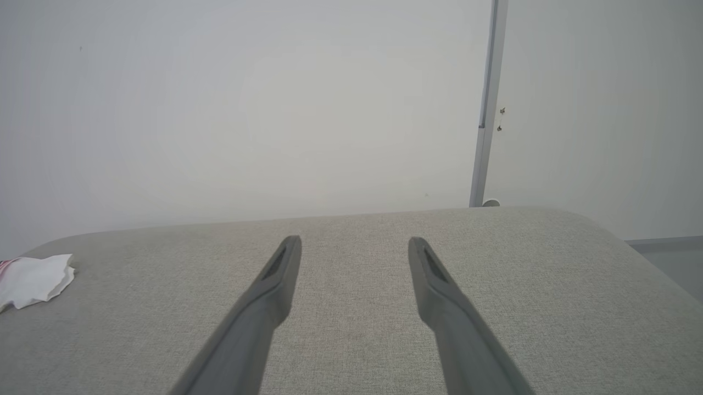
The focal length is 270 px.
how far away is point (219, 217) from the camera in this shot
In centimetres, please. 63.8 centimetres.
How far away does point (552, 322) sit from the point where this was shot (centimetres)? 25.4 centimetres.
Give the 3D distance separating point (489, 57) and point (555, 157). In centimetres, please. 30.4 centimetres.
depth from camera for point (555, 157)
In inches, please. 25.1 inches.
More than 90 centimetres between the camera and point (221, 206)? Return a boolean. False
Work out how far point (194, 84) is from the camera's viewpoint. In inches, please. 20.2 inches.
